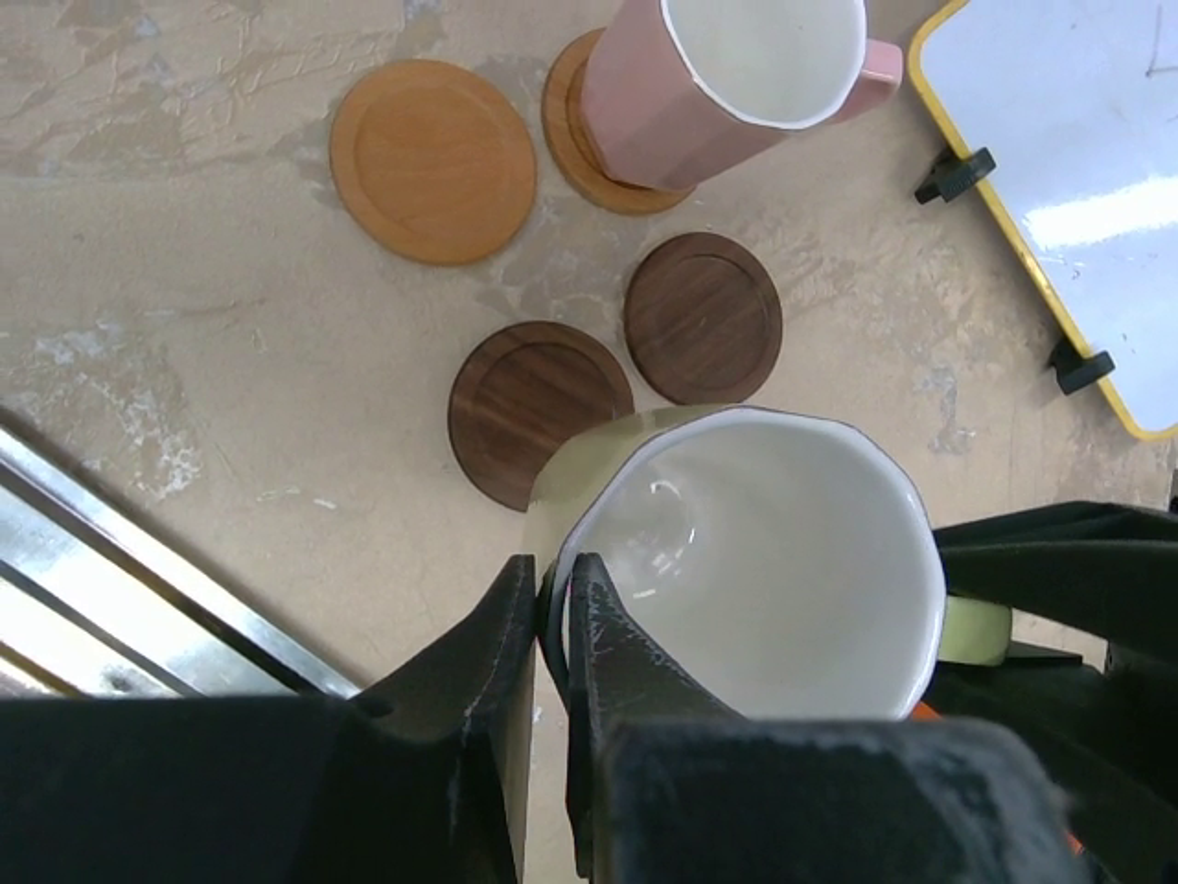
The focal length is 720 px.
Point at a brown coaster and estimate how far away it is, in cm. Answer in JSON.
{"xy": [431, 148], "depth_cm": 31.5}
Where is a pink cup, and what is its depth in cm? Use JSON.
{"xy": [696, 83], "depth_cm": 23.6}
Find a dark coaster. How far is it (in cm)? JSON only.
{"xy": [702, 321], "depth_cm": 36.4}
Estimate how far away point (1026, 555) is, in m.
0.150
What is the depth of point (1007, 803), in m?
0.031
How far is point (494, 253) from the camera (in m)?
0.328
